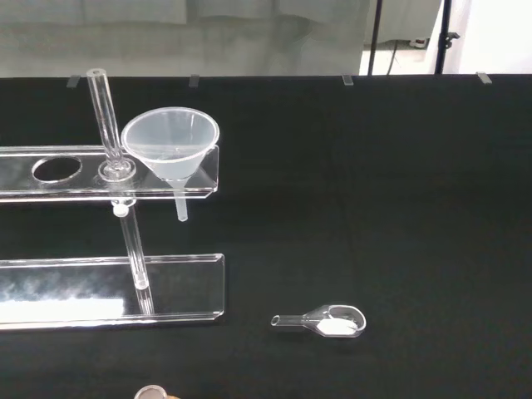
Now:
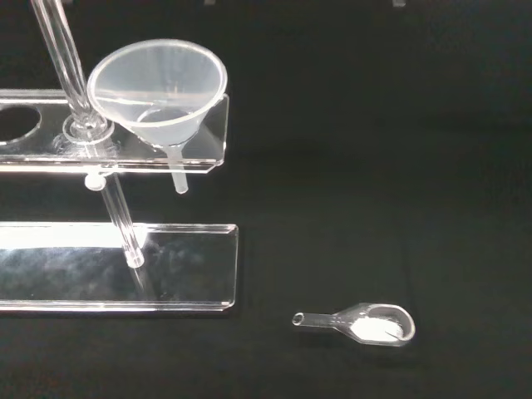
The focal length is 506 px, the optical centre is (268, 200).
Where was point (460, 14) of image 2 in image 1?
[395, 92]
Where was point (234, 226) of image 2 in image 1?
[221, 255]
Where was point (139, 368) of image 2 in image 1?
[148, 364]
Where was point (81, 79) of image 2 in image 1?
[116, 133]
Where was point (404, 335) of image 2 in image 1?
[358, 328]
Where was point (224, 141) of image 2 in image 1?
[216, 178]
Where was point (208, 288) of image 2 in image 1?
[201, 303]
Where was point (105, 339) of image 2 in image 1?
[120, 344]
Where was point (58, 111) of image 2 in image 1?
[94, 160]
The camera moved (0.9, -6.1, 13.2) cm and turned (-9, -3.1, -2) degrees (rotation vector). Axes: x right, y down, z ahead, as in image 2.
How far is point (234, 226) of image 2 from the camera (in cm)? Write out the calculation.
In image 1: (221, 255)
Lens distortion: small
Corrected for the turn = (221, 255) rotated by (9, 3.1, 2) degrees = (248, 174)
Parallax in y = 174 - 226 = -52 px
Pixels from centre = 174 - 200 = -26 px
Depth = (focal length * move down - pixels from centre * move ahead) / parallax = (506 * (-6.1) - (-26) * 13.2) / (-52) = (-3086.6 - (-343.2)) / (-52) = -2743.4 / (-52) = 52.8 cm
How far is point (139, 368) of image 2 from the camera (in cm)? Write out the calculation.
In image 1: (148, 364)
Lens distortion: small
Corrected for the turn = (148, 364) rotated by (9, 3.1, 2) degrees = (176, 275)
Parallax in y = 275 - 368 = -93 px
Pixels from centre = 275 - 200 = 75 px
Depth = (focal length * move down - pixels from centre * move ahead) / parallax = (506 * (-6.1) - 75 * 13.2) / (-93) = (-3086.6 - 990) / (-93) = -4076.6 / (-93) = 43.8 cm
